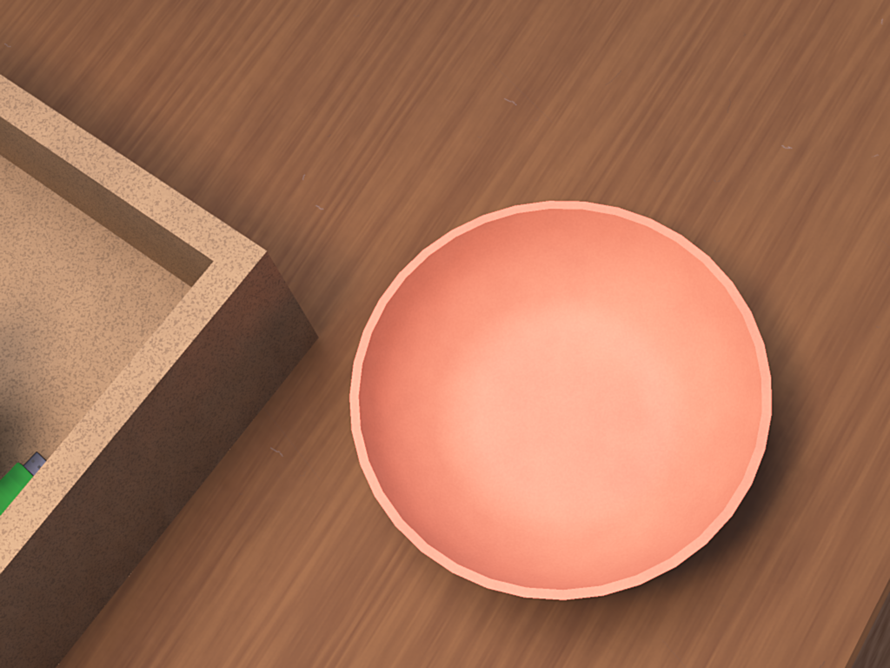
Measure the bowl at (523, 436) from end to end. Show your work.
Real size: about 13.7 cm
Opposite edges: (415, 545), (705, 255)
Size in pixels = sqrt((705 - 415)^2 + (545 - 255)^2) = 410 px
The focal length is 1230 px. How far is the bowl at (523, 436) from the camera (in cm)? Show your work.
Distance from the camera = focal length * real size / size in pixels = 1230 * 13.7 / 410 = 41.1 cm
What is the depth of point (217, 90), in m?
0.508
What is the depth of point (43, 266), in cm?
48.4
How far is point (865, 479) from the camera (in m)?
0.416
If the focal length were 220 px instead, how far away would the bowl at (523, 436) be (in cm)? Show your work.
Distance from the camera = focal length * real size / size in pixels = 220 * 13.7 / 410 = 7.4 cm
